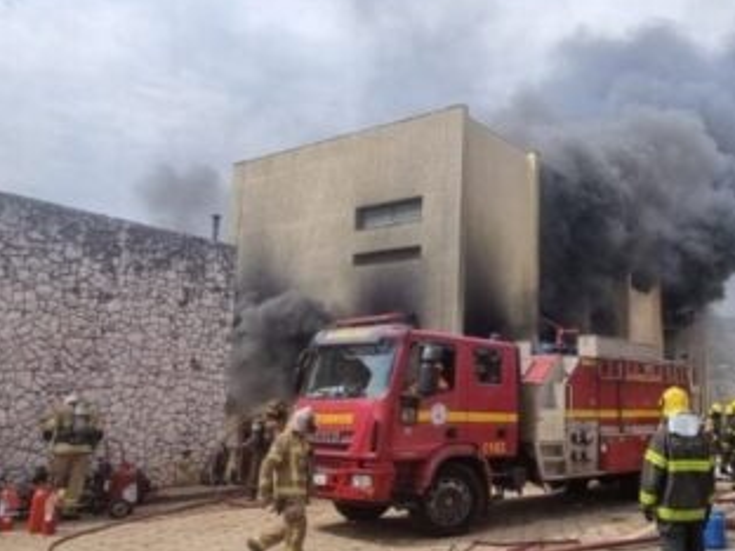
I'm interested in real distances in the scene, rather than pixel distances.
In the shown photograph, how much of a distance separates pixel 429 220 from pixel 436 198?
1.95 feet

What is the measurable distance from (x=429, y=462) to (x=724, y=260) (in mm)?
20560

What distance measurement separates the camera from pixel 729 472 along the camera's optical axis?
42.3ft

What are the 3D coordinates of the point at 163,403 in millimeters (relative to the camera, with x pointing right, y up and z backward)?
(-3204, -2156, -12969)

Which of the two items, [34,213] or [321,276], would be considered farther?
[321,276]

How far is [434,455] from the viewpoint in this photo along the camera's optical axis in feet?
27.2

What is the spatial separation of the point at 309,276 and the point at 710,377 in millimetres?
17677

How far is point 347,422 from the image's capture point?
8315 millimetres

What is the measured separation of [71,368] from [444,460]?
6279 mm

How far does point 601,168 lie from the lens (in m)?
23.2

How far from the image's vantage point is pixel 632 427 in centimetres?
1063

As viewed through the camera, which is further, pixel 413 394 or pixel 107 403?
pixel 107 403

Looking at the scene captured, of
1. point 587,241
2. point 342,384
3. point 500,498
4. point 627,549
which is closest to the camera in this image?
point 627,549

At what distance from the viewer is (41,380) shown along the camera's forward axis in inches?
457

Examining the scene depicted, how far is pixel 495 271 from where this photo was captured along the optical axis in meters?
19.7

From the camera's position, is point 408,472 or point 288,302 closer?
point 408,472

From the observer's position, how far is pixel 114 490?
35.8 feet

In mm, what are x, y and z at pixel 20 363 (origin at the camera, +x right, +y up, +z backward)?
(-4675, -1268, -11463)

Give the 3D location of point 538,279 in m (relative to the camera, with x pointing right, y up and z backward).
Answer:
(5.07, -0.12, -20.59)

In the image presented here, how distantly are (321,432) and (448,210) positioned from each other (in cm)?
1126

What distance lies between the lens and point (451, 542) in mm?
8050

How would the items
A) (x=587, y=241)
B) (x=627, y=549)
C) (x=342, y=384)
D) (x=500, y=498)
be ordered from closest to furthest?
(x=627, y=549)
(x=342, y=384)
(x=500, y=498)
(x=587, y=241)

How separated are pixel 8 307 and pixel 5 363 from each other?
79 centimetres
